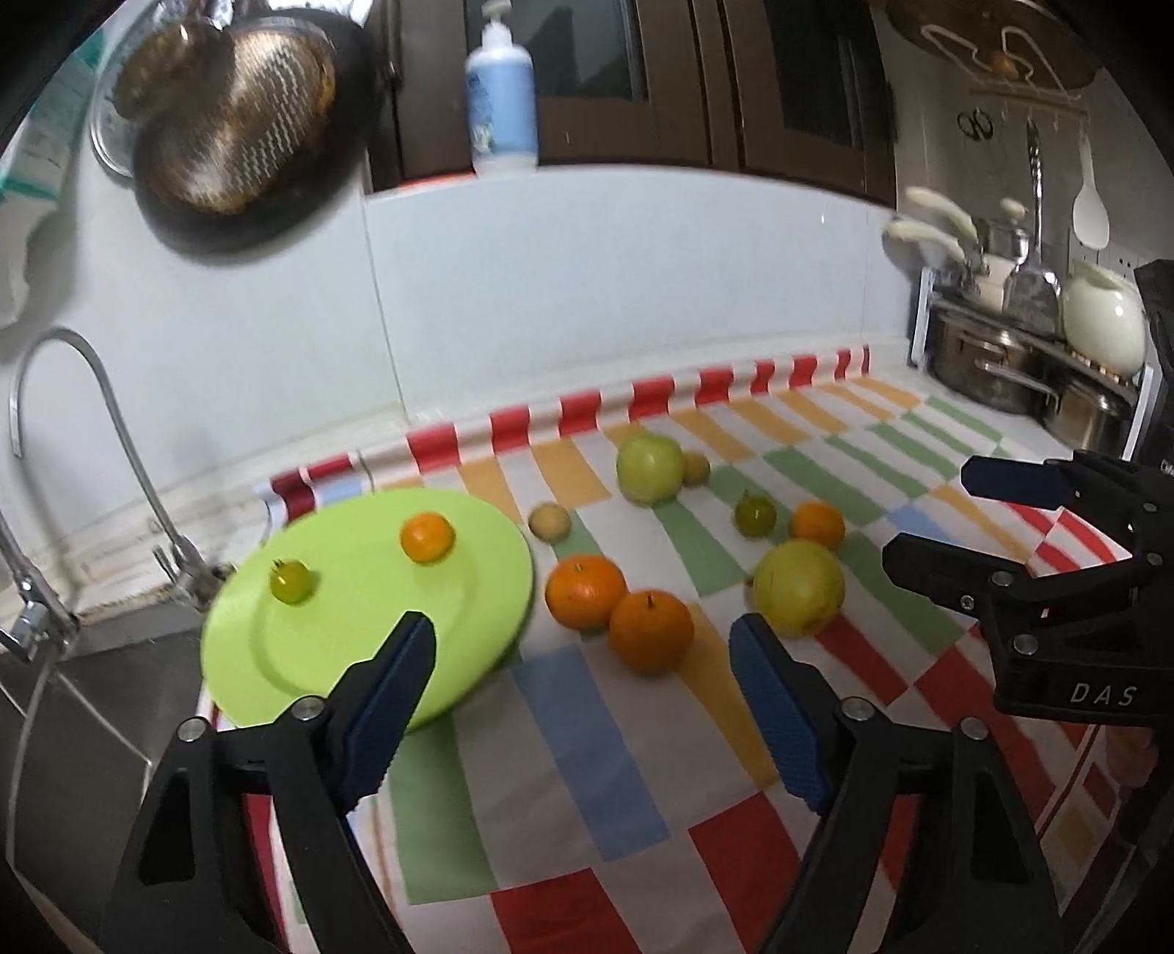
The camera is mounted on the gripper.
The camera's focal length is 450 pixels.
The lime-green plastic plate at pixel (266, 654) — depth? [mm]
204 millimeters.
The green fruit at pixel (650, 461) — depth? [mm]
296 millimeters.
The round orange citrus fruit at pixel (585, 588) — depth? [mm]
216 millimeters.
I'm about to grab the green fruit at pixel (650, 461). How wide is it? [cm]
4.6 centimeters.
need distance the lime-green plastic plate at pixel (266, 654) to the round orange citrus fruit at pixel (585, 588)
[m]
0.191 meters.
